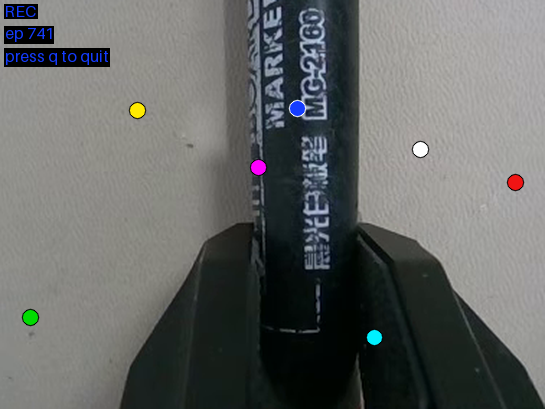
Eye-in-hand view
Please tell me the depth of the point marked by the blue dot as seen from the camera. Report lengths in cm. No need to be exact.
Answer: 8cm
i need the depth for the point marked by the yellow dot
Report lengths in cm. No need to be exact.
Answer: 10cm
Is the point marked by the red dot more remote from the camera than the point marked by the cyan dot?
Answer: yes
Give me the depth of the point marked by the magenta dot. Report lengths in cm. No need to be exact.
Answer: 9cm
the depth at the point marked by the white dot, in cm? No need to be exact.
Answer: 10cm
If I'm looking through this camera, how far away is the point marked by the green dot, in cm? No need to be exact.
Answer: 11cm
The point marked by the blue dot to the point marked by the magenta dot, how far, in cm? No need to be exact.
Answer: 1cm
